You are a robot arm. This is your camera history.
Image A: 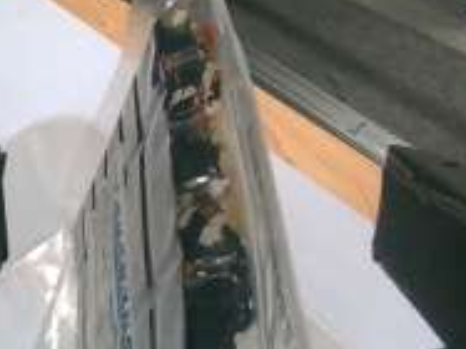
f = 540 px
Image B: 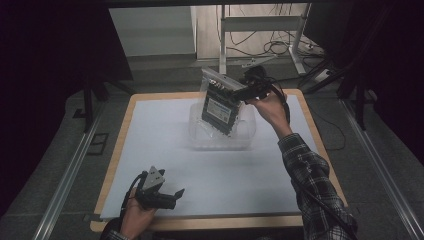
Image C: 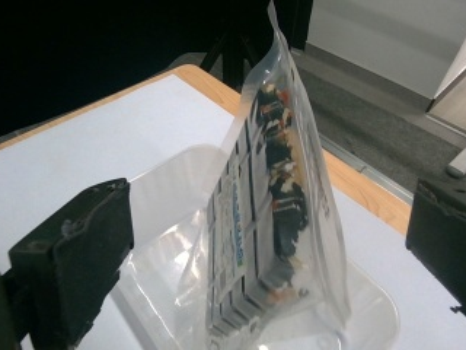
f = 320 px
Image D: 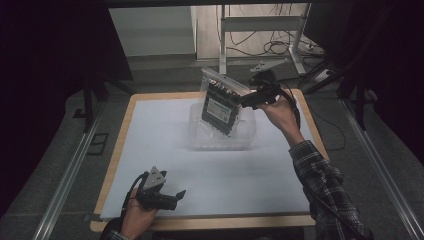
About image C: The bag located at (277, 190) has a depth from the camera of 16.2 centimeters.
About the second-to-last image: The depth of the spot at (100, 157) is 43.8 centimeters.
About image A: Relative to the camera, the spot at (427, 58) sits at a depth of 151.7 centimeters.
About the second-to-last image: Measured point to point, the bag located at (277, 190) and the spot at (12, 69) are 133.1 centimeters apart.
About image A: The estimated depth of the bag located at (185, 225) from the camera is 14.0 centimeters.
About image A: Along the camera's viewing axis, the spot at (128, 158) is 20.3 centimeters out.
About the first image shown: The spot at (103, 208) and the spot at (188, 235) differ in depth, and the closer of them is the spot at (188, 235).
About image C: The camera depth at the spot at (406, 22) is 138.2 centimeters.
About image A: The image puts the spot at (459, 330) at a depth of 8.6 centimeters.
